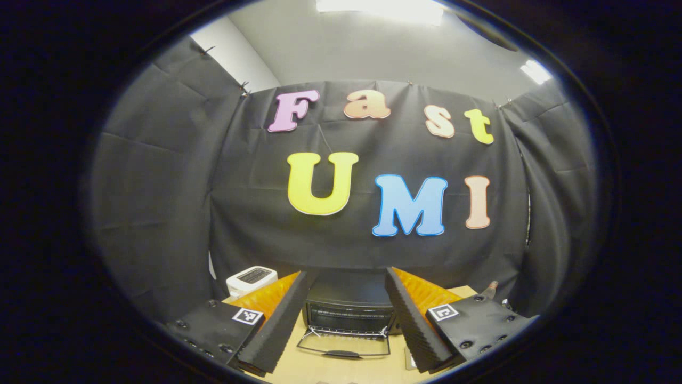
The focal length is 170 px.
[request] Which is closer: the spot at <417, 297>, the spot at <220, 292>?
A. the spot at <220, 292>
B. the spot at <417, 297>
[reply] B
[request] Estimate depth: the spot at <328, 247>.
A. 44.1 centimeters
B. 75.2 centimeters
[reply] B
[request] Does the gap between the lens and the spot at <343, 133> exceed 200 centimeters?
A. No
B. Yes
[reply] A
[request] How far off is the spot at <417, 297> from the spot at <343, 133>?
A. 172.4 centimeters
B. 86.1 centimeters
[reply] B
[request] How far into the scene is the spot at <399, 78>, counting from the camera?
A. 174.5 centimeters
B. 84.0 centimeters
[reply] A
